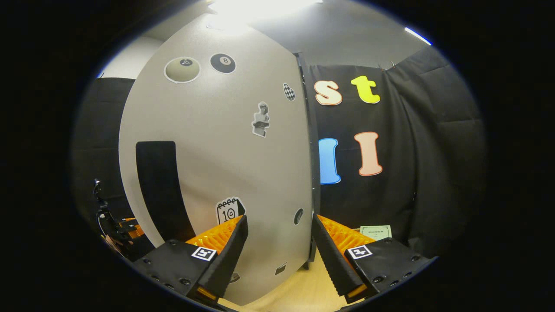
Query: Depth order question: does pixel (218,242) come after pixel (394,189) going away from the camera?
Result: No.
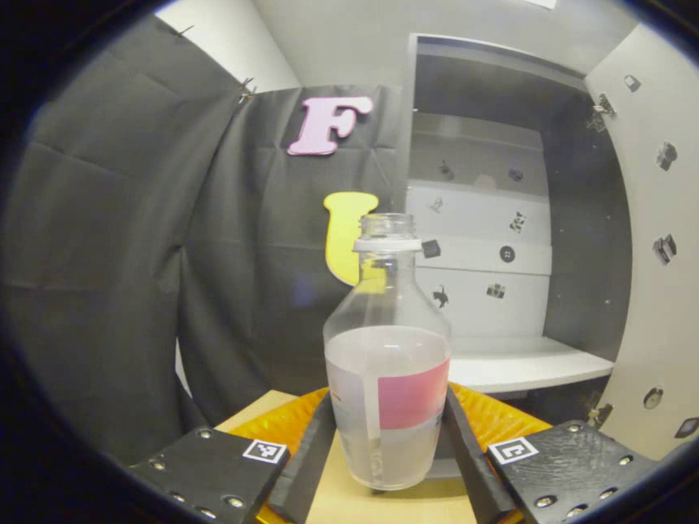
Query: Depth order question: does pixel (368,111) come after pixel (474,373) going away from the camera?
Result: Yes.
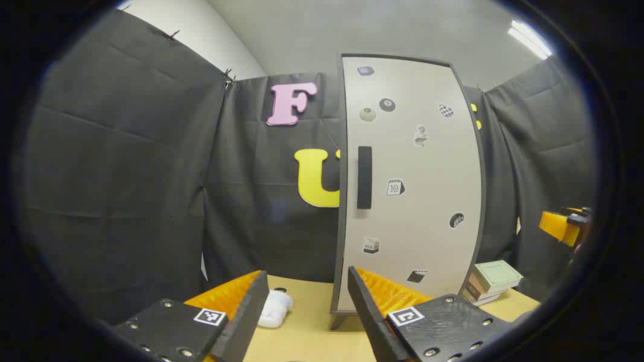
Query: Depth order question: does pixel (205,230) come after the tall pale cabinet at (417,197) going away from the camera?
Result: Yes.
